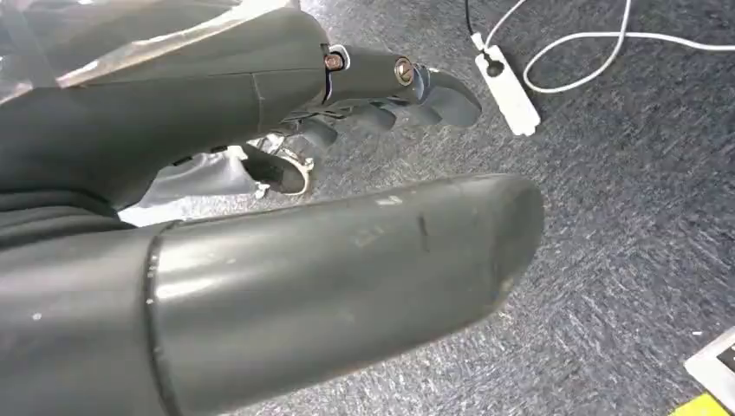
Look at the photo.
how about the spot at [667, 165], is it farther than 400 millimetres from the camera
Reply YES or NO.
YES
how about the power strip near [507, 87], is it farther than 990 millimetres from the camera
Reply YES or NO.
NO
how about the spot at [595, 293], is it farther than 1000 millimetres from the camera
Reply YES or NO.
NO
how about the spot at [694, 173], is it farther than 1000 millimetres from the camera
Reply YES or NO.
NO
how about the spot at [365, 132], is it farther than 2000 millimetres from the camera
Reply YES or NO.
NO
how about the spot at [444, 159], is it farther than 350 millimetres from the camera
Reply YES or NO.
YES
